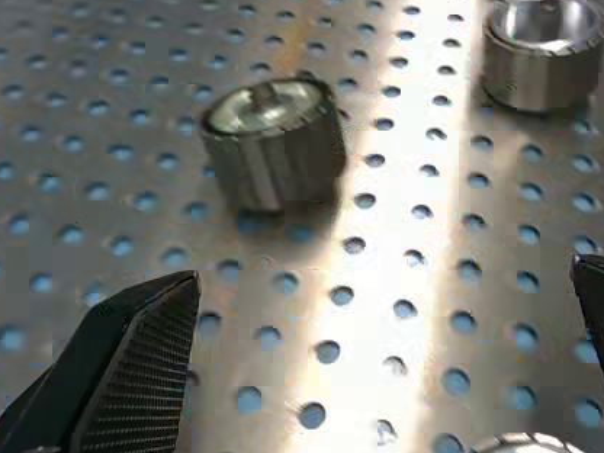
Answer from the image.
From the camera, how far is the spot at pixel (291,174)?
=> About 0.159 m.
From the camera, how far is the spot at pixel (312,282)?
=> About 0.158 m.
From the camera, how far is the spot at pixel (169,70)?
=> About 0.214 m.
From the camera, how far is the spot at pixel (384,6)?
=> About 0.232 m.
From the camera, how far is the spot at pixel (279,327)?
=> About 0.151 m.
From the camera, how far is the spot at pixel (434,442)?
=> About 0.131 m.
